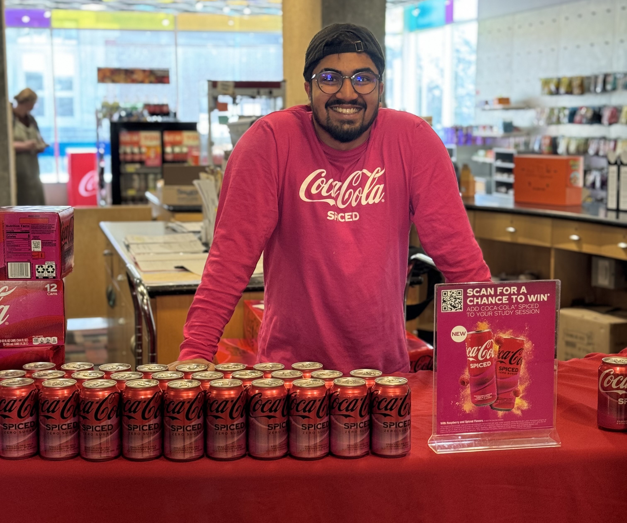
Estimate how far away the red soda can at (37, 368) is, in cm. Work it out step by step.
Edges: (25, 374), (55, 364)
Physical span: about 6.8 cm
Span in pixels = sqrt((55 - 25)^2 + (374 - 364)^2) = 32 px
Focal length: about 800 px
Depth = focal length * physical span / span in pixels = 800 * 6.8 / 32 = 170.0 cm
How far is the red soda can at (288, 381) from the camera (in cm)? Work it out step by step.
Edges: (271, 376), (302, 376)
Physical span: about 6.1 cm
Span in pixels = 302 - 271 = 31 px
Depth = focal length * physical span / span in pixels = 800 * 6.1 / 31 = 157.4 cm
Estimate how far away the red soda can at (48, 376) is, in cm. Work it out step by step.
Edges: (36, 387), (65, 372)
Physical span: about 6.5 cm
Span in pixels = sqrt((65 - 36)^2 + (387 - 372)^2) = 33 px
Depth = focal length * physical span / span in pixels = 800 * 6.5 / 33 = 157.6 cm
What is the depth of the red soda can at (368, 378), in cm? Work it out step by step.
Edges: (351, 370), (373, 386)
Physical span: about 5.2 cm
Span in pixels = sqrt((373 - 351)^2 + (386 - 370)^2) = 27 px
Depth = focal length * physical span / span in pixels = 800 * 5.2 / 27 = 154.1 cm
